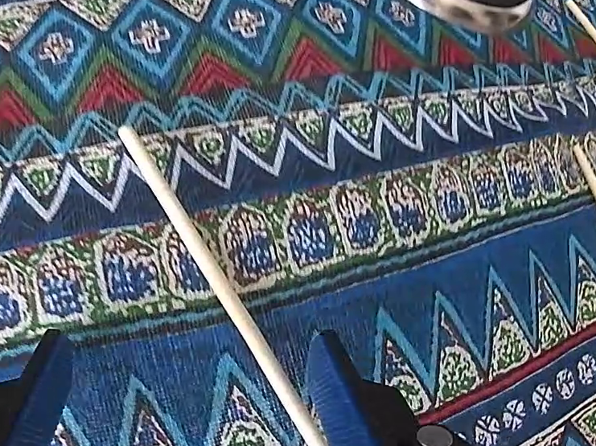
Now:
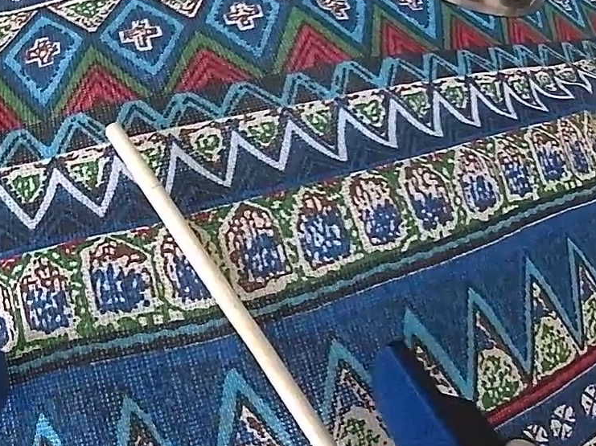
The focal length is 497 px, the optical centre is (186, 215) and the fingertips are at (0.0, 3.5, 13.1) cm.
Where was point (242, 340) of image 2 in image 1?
[235, 328]
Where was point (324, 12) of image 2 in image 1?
[322, 24]
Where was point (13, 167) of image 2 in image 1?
[29, 161]
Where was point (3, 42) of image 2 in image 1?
[17, 35]
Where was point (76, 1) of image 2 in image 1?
out of view
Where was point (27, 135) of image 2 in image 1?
[42, 131]
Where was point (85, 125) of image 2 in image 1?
[97, 124]
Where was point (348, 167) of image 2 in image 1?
[336, 176]
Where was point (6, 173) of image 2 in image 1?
[23, 167]
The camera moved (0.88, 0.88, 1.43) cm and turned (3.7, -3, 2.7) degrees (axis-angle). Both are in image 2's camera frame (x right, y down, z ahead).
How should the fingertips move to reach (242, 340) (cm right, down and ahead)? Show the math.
Match in image 1: (235, 328)
Lens distortion: small
With the camera's turn undone = (235, 328) rotated by (-3.7, 3, -2.7) degrees = (269, 360)
Disparity in x = 269 - 242 = 27 px
Pixels from centre = 269 - 186 = 83 px
Depth = (focal length * move right - pixels from centre * move ahead) / disparity = (497 * 0.88 - 83 * 1.43) / 27 = (437.36 - 118.69) / 27 = 318.67 / 27 = 11.8 cm
Right of the camera = (x - centre x) * depth / focal length = (242 - 186) * 11.8 / 497 = 1.3 cm
Down from the camera = (y - centre y) * depth / focal length = (340 - 215) * 11.8 / 497 = 3.0 cm
From the fingertips = (right, down, depth) - fingertips = (1.3, 3.0, 11.8) - (0.0, 3.5, 13.1) = (1.3, -0.5, -1.3) cm
Is that point where the fingertips would close? yes
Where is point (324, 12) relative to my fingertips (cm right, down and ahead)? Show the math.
Match in image 1: (322, 24)
Lens distortion: significant, but it mostly cancels in the depth
With the camera's turn undone = (322, 24) rotated by (-3.7, 3, -2.7) degrees = (339, 51)
Disparity in y = 51 - 12 = 39 px
Pixels from centre = 51 - 215 = -164 px
Depth = (focal length * move down - pixels from centre * move ahead) / disparity = (497 * 0.88 - (-164) * 1.43) / 39 = (437.36 - (-234.52)) / 39 = 671.88 / 39 = 17.2 cm
Right of the camera: about 5.2 cm
Down from the camera: about -7.7 cm
From the fingertips = (right, down, depth) - fingertips = (5.2, -7.7, 17.2) - (0.0, 3.5, 13.1) = (5.2, -11.2, 4.1) cm
Is that point where the fingertips would close? no
